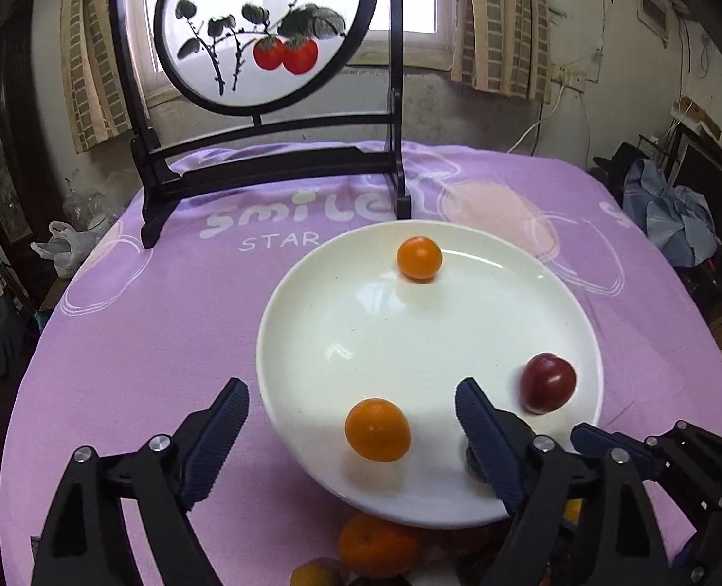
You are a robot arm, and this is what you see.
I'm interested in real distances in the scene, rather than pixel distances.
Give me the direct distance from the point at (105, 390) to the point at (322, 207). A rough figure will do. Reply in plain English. approx 12 inches
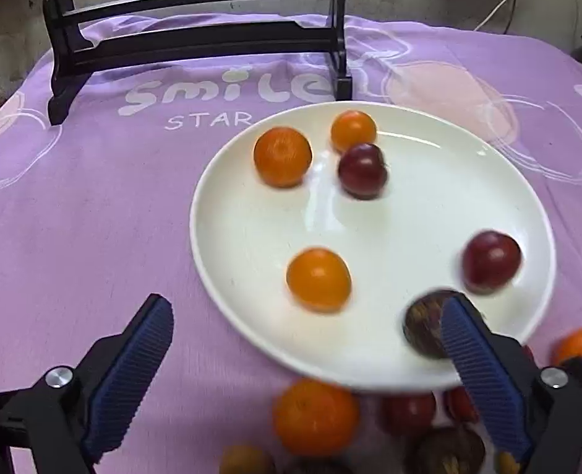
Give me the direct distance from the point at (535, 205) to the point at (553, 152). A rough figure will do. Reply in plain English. approx 5 inches
